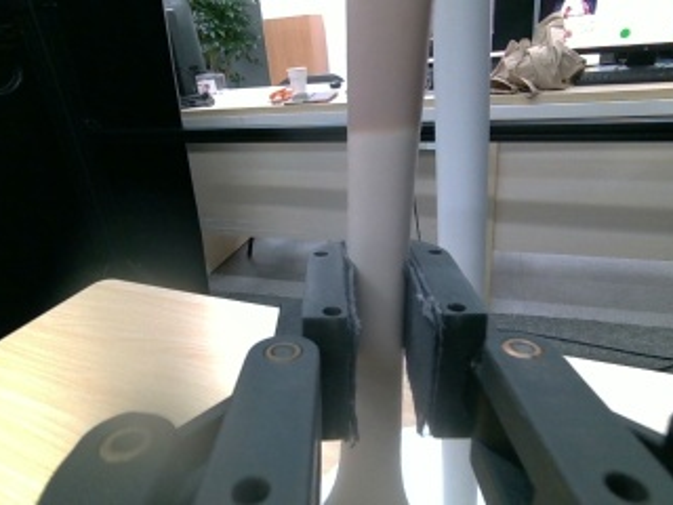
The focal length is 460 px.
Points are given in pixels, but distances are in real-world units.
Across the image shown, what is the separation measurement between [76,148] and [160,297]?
0.961 meters

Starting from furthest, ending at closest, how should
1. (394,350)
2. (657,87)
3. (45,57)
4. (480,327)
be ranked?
(45,57)
(657,87)
(394,350)
(480,327)

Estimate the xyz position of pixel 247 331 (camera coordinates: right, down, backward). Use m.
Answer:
(-0.107, 0.094, -0.546)

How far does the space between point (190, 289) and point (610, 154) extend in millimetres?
1371

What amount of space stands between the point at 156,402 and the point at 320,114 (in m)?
1.044

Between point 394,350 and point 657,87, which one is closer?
point 394,350

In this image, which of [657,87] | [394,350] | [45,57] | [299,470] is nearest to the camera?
[299,470]

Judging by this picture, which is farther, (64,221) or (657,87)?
(64,221)

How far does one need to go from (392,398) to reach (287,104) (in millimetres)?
1519

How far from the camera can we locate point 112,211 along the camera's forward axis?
1.457m

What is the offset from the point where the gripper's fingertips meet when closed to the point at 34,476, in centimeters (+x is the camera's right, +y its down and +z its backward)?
(-26.5, 18.4, -27.2)

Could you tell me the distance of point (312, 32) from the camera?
3.071 metres

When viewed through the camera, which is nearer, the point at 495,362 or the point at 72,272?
the point at 495,362

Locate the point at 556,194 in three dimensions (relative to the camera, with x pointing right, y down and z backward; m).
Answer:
(0.643, -0.169, -1.339)

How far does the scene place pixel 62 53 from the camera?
129.9 centimetres

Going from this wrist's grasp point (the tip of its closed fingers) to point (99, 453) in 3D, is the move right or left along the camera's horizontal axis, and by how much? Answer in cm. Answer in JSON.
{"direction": "left", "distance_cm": 3.7}

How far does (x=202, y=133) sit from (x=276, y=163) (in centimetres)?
38.2

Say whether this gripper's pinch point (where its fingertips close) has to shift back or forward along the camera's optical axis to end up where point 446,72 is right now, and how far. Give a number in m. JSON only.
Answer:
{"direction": "forward", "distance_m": 0.056}

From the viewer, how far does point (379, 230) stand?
0.091 meters

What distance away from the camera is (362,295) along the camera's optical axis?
0.311ft

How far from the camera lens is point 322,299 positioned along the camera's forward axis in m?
0.080

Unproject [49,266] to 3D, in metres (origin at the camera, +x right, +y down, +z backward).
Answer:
(-0.928, 0.044, -1.463)

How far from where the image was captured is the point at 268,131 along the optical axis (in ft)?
4.067

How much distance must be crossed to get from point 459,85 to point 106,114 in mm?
1516

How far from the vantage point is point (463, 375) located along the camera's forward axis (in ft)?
0.248

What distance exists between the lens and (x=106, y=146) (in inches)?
55.34

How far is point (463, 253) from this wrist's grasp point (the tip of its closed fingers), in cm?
9.8
